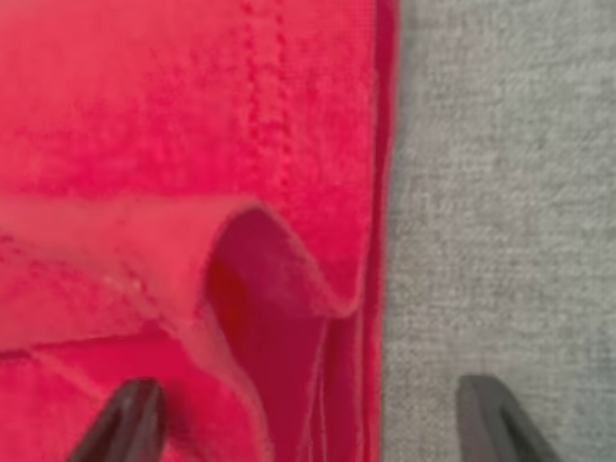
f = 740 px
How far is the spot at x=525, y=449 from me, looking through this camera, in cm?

Around 8.8cm.

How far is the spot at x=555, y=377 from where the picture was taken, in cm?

That's 10.2cm.

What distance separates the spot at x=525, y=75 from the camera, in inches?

Maybe 4.3in.

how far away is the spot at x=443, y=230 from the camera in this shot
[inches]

It's about 4.3in away.

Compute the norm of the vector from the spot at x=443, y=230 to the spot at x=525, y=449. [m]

roughly 0.034m

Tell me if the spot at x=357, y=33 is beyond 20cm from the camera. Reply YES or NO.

NO

